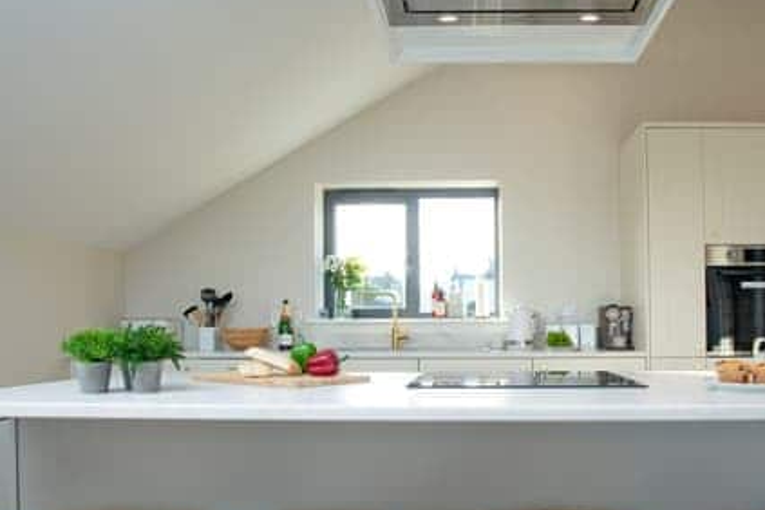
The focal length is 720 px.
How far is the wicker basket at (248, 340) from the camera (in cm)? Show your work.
Edges: (221, 339), (270, 338)
True size ~ 27.5 cm
Size in pixels = sqrt((270 - 221)**2 + (339 - 338)**2) = 49 px
Depth = focal length * true size / size in pixels = 720 * 27.5 / 49 = 404.1 cm
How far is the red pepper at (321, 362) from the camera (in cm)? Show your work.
Edges: (305, 362), (340, 362)
True size ~ 9.6 cm
Size in pixels = 340 - 305 = 35 px
Depth = focal length * true size / size in pixels = 720 * 9.6 / 35 = 197.5 cm
